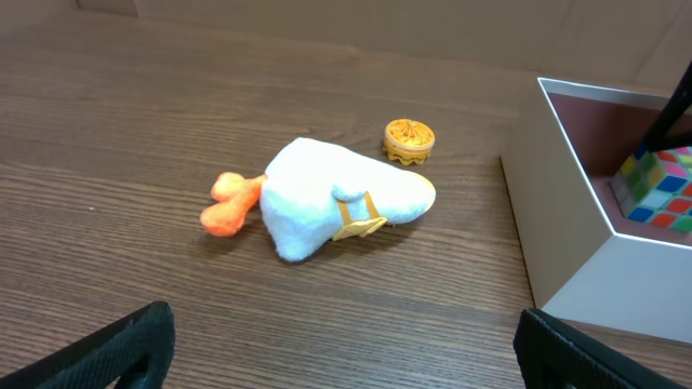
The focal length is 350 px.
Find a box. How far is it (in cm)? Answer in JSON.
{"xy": [609, 263], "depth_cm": 19.5}
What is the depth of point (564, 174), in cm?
24.1
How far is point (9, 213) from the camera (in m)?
0.277
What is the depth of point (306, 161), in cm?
24.5
